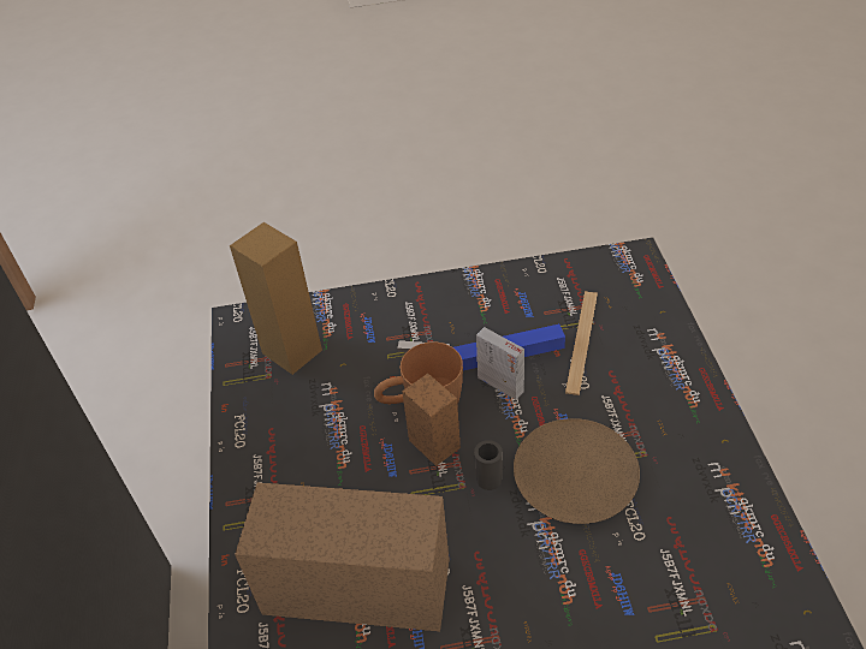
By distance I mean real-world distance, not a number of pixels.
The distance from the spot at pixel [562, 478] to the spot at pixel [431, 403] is 177mm.
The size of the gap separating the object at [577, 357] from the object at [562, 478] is 45mm.
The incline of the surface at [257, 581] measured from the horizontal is 90°.
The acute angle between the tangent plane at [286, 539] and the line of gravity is 90°.
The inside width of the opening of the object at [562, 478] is 140mm.
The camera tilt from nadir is 43°.
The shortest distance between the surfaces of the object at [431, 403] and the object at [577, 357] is 152mm.
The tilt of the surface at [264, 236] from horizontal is 0°.
